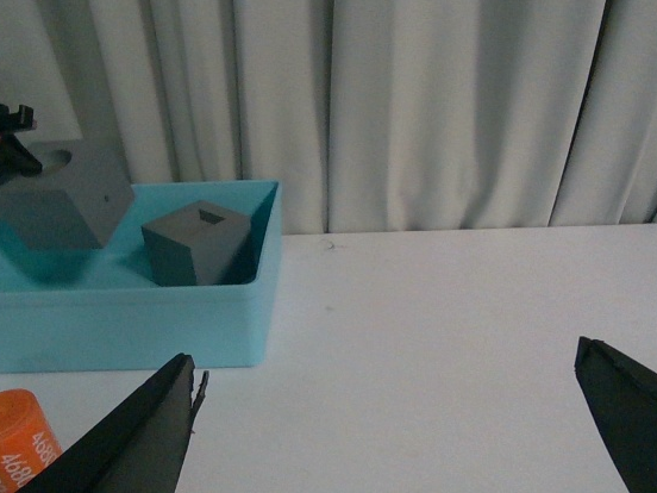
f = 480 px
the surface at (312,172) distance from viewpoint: 65 centimeters.
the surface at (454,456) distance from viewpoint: 37 centimeters.
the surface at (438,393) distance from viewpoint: 43 centimeters.
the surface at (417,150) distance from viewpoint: 63 centimeters.
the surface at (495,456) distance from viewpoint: 37 centimeters.
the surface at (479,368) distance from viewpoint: 46 centimeters.
